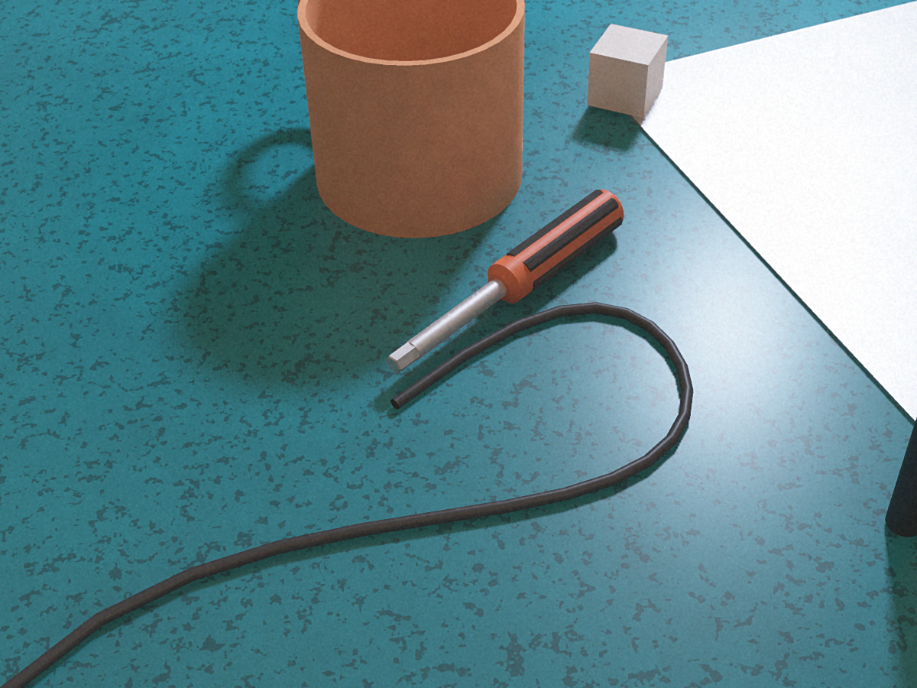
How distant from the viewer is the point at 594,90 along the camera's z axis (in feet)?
1.96

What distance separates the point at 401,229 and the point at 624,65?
13.2 cm

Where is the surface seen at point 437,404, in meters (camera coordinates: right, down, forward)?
(-0.007, 0.022, 0.468)

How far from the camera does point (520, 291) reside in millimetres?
496

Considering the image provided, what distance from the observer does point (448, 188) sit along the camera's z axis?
0.52m

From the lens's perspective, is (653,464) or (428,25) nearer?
(653,464)

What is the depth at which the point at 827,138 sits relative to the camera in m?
0.58

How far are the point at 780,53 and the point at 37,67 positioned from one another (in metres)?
0.36

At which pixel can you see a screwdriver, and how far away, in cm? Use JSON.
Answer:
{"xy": [523, 269], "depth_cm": 49.7}

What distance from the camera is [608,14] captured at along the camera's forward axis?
2.196 feet

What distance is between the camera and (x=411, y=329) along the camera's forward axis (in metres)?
0.50

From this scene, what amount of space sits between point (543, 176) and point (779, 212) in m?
0.10

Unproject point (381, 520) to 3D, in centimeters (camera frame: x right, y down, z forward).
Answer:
(-2.5, 5.7, 42.4)

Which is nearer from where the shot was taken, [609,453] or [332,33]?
[609,453]

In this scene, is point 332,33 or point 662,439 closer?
point 662,439

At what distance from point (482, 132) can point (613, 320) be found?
0.09 metres

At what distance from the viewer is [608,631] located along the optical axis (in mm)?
396

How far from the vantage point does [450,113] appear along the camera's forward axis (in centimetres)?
50.0
